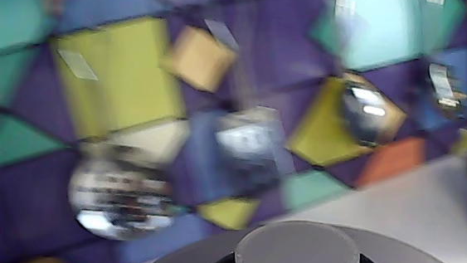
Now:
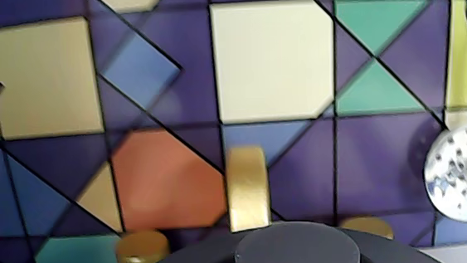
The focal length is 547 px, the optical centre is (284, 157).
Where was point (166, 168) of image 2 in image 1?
out of view
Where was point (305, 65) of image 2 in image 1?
out of view
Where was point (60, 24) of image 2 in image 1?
out of view
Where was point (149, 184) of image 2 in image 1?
out of view
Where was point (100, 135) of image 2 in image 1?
out of view
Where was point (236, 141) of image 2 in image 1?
out of view
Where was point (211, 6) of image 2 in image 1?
out of view
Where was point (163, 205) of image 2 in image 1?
out of view
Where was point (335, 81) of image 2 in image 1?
out of view
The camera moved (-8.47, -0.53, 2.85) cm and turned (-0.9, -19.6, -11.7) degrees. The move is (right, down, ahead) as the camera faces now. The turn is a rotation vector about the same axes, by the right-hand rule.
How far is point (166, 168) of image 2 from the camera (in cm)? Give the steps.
Same point in image 1: out of view, so can't triangulate
Estimated depth ≈ 28.4 cm
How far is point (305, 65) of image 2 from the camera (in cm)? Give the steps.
Same point in image 1: out of view, so can't triangulate
Estimated depth ≈ 26.8 cm
